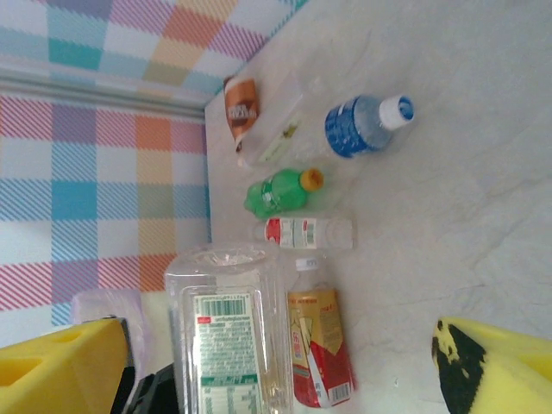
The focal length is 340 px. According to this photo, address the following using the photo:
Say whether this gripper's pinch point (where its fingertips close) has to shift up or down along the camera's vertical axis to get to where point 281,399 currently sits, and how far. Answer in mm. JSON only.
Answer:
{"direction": "down", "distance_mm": 61}

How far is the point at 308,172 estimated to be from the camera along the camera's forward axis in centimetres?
45.4

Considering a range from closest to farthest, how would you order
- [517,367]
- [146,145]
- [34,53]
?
1. [517,367]
2. [34,53]
3. [146,145]

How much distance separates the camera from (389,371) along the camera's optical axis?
15.42 inches

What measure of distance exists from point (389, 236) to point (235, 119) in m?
0.36

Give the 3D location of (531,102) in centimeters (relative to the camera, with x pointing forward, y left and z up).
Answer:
(27.4, -21.2, 8.7)

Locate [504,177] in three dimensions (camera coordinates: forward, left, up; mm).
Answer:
(291, -202, 27)

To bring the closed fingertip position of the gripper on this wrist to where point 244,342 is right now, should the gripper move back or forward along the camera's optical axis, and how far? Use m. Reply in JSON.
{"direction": "forward", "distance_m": 0.061}

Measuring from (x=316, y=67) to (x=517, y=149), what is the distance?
0.31 meters

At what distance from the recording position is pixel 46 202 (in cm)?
70.7

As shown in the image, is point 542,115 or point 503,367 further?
point 542,115

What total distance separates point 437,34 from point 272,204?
29.0cm

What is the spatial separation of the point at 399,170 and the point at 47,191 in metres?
0.70

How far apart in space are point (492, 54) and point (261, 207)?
340 mm

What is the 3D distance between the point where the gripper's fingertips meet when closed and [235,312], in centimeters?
6.3

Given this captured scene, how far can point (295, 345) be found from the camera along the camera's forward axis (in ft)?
1.43

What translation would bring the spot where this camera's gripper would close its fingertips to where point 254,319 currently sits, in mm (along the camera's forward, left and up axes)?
(61, 10, -15)

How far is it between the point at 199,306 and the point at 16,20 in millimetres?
657

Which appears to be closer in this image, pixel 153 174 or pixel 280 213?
pixel 280 213

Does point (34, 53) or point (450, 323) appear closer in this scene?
point (450, 323)

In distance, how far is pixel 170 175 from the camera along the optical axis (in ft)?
2.84

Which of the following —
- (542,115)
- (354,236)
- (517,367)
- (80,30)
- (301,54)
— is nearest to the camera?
(517,367)

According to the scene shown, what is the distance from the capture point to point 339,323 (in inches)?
17.34

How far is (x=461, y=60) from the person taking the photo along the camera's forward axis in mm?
322

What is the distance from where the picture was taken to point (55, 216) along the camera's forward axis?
71.2cm

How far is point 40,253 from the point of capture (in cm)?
68.7

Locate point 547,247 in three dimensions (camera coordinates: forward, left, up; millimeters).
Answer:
(266, -218, -31)
